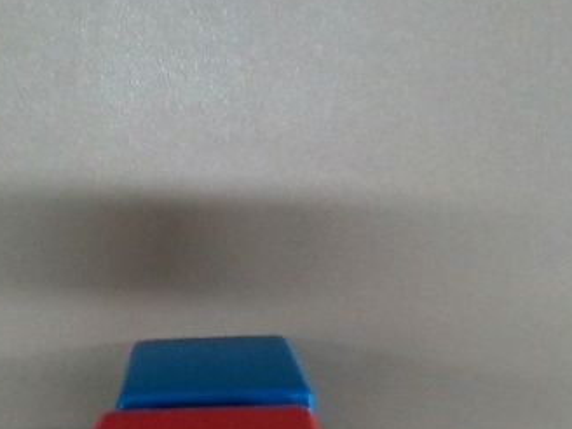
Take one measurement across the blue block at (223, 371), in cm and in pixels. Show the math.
True size ≈ 4.8 cm
Endpoints: (126, 373), (302, 371)
Size in pixels = sqrt((302 - 126)^2 + (373 - 371)^2) = 176 px
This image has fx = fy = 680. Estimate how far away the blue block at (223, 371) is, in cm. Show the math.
Depth = focal length * true size / size in pixels = 680 * 4.8 / 176 = 18.5 cm
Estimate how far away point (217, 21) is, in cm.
19.4
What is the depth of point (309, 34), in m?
0.197
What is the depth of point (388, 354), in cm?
22.0
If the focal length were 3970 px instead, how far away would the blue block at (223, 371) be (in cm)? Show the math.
Depth = focal length * true size / size in pixels = 3970 * 4.8 / 176 = 108.3 cm
